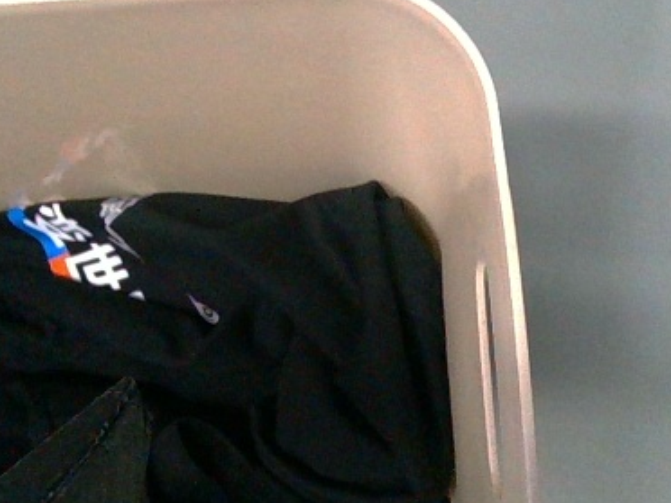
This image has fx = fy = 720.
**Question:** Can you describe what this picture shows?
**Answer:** A light beige plastic bin holding crumpled black fabric with a white, blue and orange print, set on a plain grey surface.

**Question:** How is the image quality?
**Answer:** Grainy and slightly blurry

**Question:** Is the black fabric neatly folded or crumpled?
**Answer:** Crumpled

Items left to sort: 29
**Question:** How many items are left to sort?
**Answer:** There are 29 items left to sort.

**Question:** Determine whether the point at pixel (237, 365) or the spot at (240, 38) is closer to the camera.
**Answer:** the spot at (240, 38)

